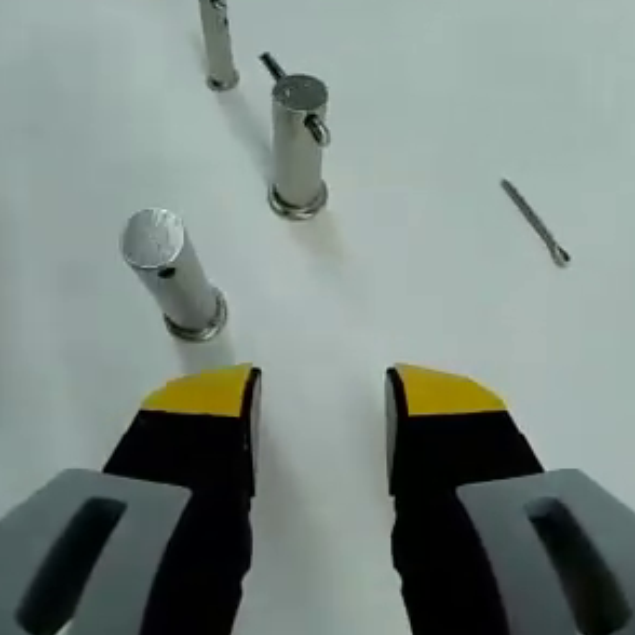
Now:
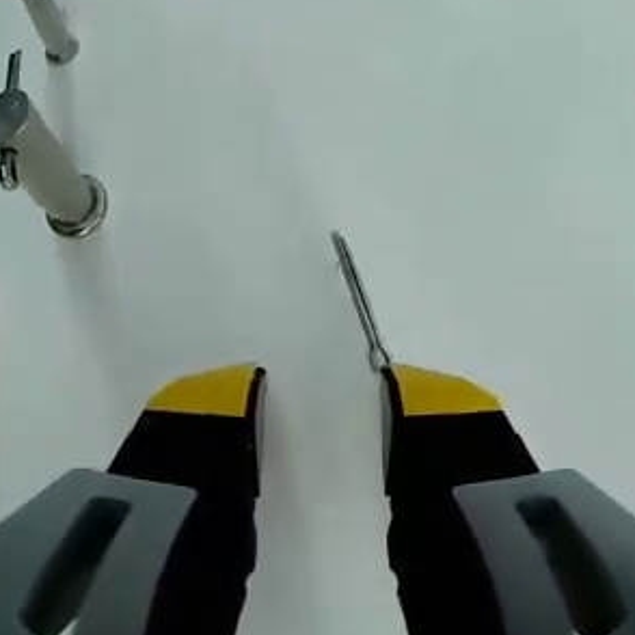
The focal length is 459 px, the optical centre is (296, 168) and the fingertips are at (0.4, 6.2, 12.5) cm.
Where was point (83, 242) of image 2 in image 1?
[309, 226]
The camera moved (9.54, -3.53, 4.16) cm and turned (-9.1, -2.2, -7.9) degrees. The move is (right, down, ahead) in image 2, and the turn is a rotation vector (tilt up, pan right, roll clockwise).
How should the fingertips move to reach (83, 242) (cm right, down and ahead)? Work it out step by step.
Match in image 1: (309, 226)
Lens distortion: too large to triangulate
Depth by eye ~ 16.2 cm
Right of the camera ~ -8.2 cm
Down from the camera ~ 2.9 cm
From the fingertips = (right, down, depth) - fingertips = (-8.2, 2.9, 16.2) - (0.4, 6.2, 12.5) = (-8.6, -3.3, 3.7) cm
Between the fingers? no
